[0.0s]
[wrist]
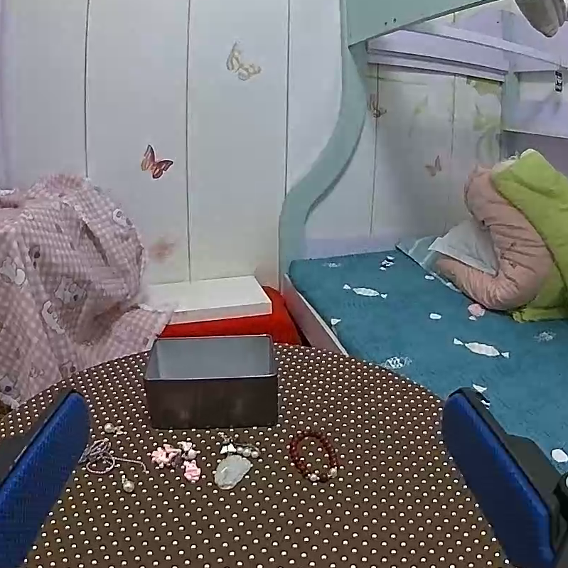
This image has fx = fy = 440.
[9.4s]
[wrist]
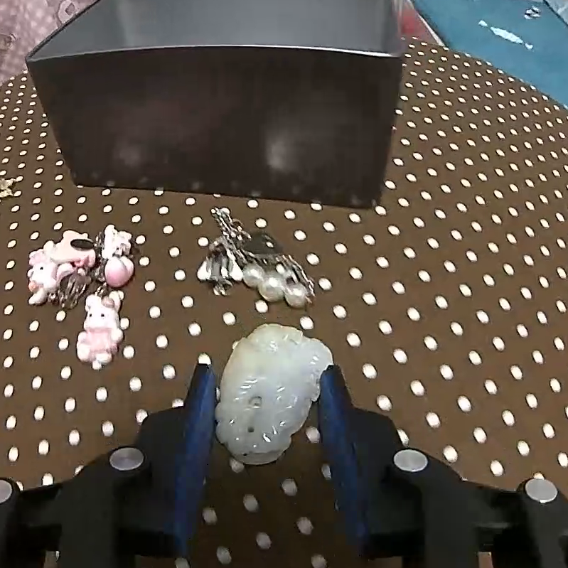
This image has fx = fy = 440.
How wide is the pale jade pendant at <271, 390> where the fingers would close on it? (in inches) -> 1.1 in
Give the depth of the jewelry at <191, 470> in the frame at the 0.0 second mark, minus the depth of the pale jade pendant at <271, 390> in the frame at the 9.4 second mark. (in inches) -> 11.0 in
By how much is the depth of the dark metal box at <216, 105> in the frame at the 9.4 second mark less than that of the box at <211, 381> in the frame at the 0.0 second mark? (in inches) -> 11.6 in
